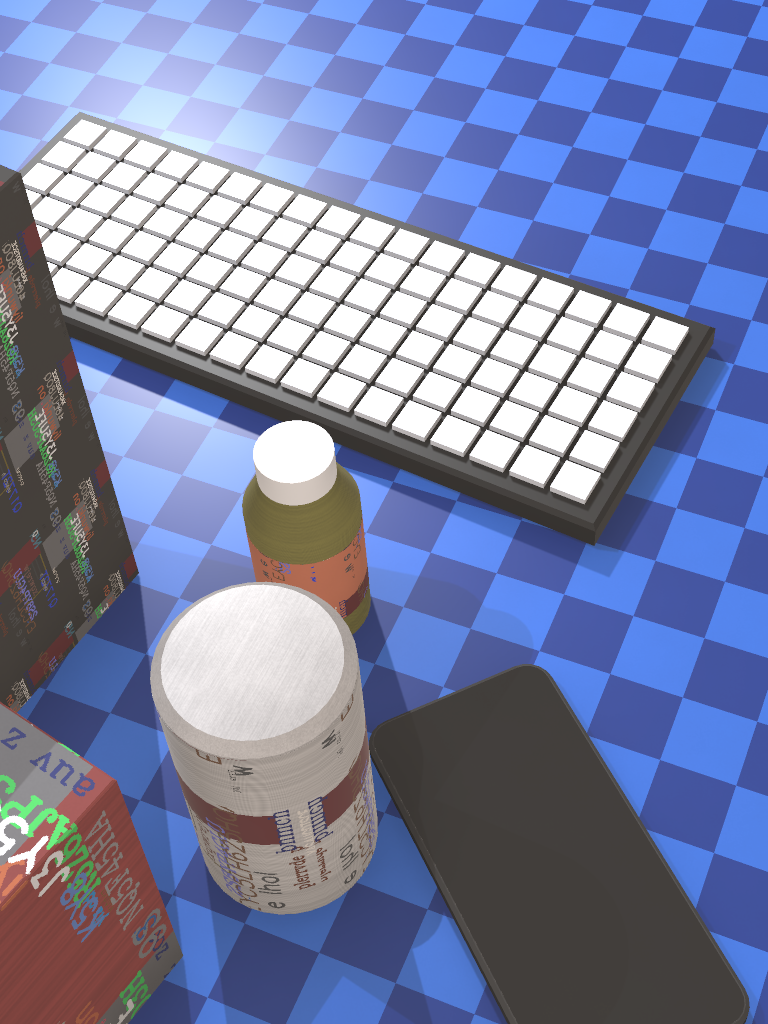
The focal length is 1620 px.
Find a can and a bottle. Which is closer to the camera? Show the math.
Can: pixel (269, 743), depth ≈ 49.2 cm
Bottle: pixel (307, 519), depth ≈ 59.8 cm
Comparison: 49.2 < 59.8
Answer: can
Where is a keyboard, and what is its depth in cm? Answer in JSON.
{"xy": [360, 324], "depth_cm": 74.3}
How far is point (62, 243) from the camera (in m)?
0.787
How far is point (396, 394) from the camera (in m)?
0.719
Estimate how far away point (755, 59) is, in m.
0.873
